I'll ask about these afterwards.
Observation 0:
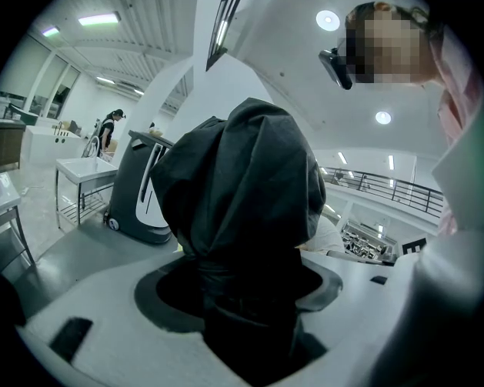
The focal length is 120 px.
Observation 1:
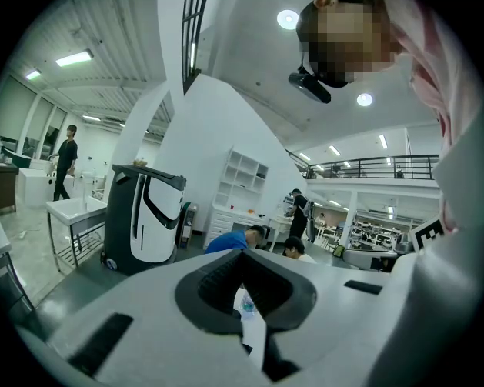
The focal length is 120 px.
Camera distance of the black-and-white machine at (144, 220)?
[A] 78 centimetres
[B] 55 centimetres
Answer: [A] 78 centimetres
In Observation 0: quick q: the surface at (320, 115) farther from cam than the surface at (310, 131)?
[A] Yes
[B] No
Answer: [B] No
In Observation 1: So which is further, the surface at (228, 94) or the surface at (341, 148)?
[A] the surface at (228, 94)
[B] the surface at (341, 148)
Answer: [B] the surface at (341, 148)
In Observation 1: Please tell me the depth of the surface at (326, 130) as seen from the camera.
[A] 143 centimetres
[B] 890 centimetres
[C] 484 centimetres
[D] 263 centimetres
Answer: [C] 484 centimetres
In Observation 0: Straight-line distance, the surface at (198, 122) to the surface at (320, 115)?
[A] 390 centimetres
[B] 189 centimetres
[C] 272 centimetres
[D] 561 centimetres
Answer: [D] 561 centimetres
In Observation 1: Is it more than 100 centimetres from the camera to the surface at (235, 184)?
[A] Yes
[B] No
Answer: [A] Yes
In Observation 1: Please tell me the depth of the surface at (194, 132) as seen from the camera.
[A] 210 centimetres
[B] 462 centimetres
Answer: [A] 210 centimetres
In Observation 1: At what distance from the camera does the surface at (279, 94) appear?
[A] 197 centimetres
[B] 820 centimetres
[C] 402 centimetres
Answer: [C] 402 centimetres
